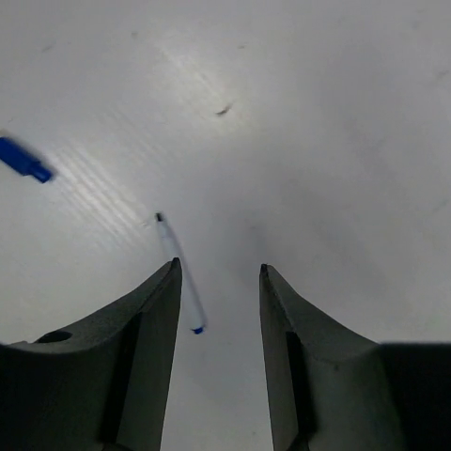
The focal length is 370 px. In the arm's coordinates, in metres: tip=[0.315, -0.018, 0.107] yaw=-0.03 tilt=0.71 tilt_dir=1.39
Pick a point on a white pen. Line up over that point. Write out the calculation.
White pen: at (192, 305)
Where the gripper would land: (209, 226)
Gap right in the picture ≈ -0.012 m
Gap up in the picture ≈ -0.057 m
Picture right, in the arm's axes = (cos(yaw), sin(yaw)) = (cos(-0.03), sin(-0.03)) = (1.000, -0.030)
Picture up, in the arm's axes = (-sin(yaw), cos(yaw)) = (0.030, 1.000)
Move = gap right · picture right + gap up · picture up = -0.012 · (1.000, -0.030) + (-0.057) · (0.030, 1.000) = (-0.014, -0.057) m
Target = tip + move = (0.315, -0.018) + (-0.014, -0.057) = (0.301, -0.075) m
Length of the move = √((-0.014)² + (-0.057)²) = 0.059 m
Already lined up (within 0.02 m)? 0.059 ≥ 0.02, so no
